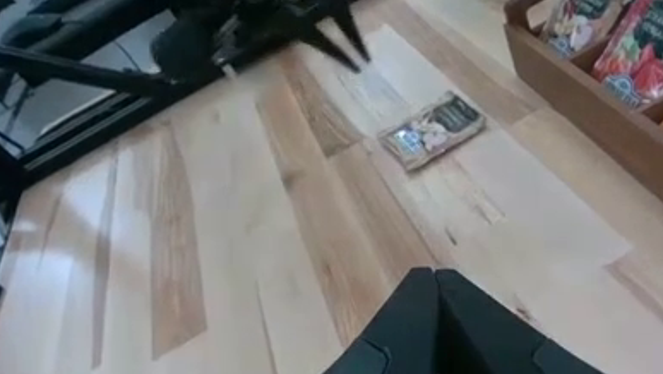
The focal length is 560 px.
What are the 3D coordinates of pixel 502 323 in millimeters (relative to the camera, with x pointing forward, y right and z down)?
(78, 25, 20)

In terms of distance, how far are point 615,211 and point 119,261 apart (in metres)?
0.417

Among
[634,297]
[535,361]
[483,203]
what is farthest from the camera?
[483,203]

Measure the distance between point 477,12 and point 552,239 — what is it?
0.316 metres

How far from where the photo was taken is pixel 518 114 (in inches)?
16.61

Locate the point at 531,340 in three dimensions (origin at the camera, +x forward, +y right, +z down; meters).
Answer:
(0.072, 0.027, 0.021)

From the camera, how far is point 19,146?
2.566ft

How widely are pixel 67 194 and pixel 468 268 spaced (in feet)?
1.688

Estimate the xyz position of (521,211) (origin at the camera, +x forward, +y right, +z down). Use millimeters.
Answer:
(352, 124, 16)

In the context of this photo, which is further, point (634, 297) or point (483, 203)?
point (483, 203)

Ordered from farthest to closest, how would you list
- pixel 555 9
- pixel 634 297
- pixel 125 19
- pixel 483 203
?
1. pixel 125 19
2. pixel 555 9
3. pixel 483 203
4. pixel 634 297

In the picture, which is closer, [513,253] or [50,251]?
[513,253]

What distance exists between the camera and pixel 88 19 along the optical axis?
40.03 inches

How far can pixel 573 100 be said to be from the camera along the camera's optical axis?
0.372 meters

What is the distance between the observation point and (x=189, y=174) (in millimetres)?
583

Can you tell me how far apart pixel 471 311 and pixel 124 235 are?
1.685 ft

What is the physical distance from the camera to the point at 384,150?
1.525 feet

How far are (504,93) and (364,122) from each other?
129mm

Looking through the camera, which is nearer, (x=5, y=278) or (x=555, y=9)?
(x=555, y=9)

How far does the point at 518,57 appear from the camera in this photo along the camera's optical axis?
43.4 cm

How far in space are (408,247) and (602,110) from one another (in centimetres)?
15.2

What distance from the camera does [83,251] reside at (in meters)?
0.564

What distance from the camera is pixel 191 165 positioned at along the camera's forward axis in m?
0.593
